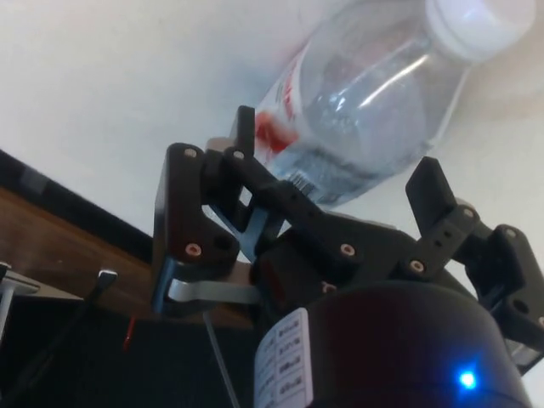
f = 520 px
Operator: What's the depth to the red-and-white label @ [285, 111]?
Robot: Around 8.6 in.
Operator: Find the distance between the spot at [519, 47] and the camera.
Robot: About 8.8 in.
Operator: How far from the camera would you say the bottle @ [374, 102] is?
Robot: It's about 7.6 in away.
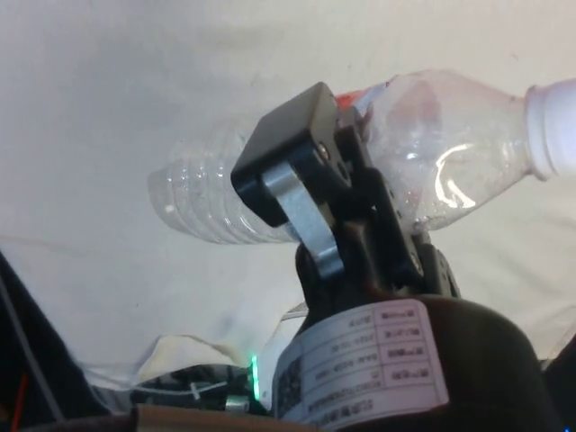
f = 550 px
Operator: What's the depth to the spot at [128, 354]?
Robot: Around 32.7 in.
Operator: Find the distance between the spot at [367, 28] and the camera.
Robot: About 17.7 in.
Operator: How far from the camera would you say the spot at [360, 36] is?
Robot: It's about 17.9 in away.
